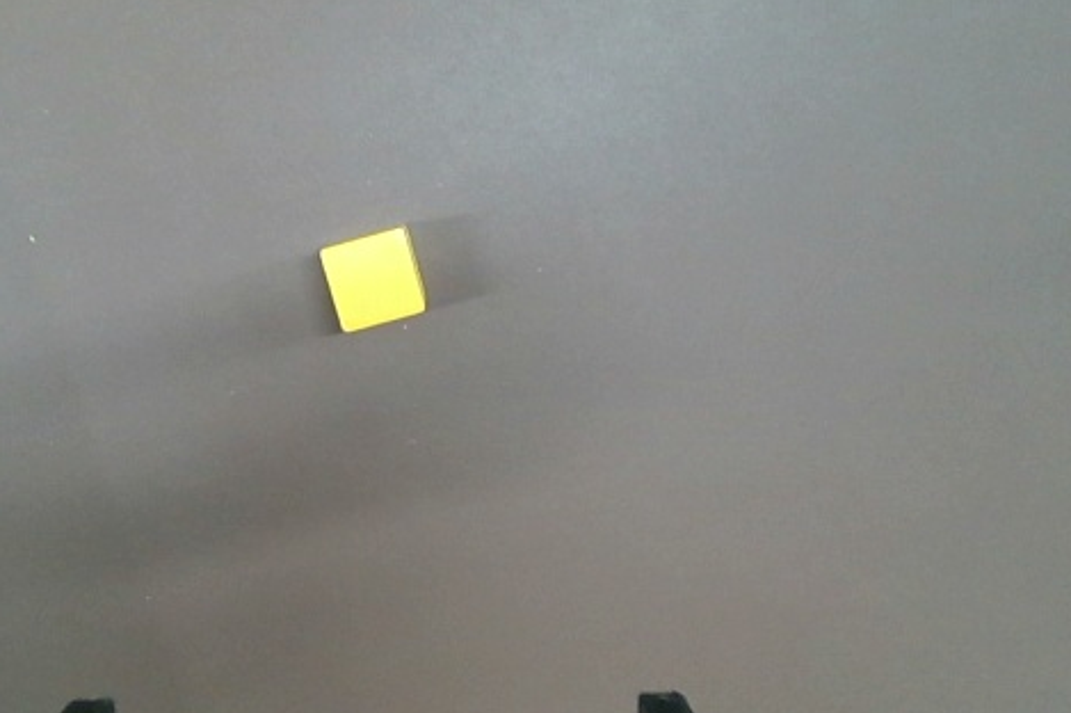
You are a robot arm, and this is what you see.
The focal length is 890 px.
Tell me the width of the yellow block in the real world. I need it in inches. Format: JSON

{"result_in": 2.0}

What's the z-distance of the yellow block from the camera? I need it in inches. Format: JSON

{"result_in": 19.9}

